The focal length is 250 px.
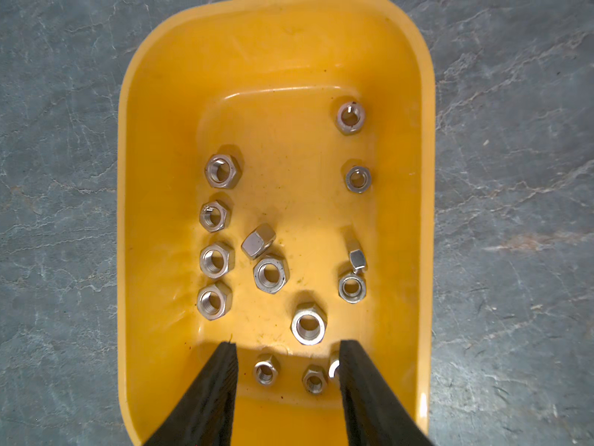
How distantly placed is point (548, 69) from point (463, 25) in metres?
0.06

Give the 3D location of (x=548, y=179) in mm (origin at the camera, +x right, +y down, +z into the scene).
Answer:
(157, -26, 165)

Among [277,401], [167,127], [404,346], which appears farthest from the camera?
[277,401]

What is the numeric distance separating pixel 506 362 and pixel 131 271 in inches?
9.47

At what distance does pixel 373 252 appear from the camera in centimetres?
17.8

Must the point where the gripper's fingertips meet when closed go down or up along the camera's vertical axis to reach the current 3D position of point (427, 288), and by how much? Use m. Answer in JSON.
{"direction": "up", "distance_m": 0.020}

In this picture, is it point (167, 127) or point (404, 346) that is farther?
point (167, 127)

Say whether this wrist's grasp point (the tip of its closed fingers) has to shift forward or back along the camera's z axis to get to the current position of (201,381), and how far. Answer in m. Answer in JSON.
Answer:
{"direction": "back", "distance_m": 0.025}

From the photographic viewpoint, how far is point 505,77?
0.17 metres

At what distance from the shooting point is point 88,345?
0.717 feet

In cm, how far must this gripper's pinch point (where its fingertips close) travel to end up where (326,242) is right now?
9.7

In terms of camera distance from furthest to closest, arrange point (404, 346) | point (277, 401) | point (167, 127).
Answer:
point (277, 401)
point (167, 127)
point (404, 346)

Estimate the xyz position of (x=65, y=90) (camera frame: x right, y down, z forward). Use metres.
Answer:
(-0.212, -0.114, 0.213)

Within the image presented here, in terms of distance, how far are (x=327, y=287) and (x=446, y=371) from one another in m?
0.09

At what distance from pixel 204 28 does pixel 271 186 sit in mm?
98

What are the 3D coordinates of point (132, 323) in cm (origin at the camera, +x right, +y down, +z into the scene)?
(-9.6, 5.4, 14.0)

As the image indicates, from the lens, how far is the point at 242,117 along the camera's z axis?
18.6 cm

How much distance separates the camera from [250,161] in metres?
0.19

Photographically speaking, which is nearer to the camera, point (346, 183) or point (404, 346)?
point (404, 346)

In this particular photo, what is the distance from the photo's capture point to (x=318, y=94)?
0.586ft

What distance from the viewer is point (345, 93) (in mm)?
176

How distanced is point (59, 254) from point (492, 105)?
0.37 metres

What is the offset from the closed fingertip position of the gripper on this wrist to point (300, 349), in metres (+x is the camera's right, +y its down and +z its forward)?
(0.008, 0.041, 0.093)

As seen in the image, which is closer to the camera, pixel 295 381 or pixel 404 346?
pixel 404 346

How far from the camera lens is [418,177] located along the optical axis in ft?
0.39

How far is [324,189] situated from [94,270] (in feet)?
0.70

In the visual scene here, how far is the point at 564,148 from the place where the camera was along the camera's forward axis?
6.41 inches
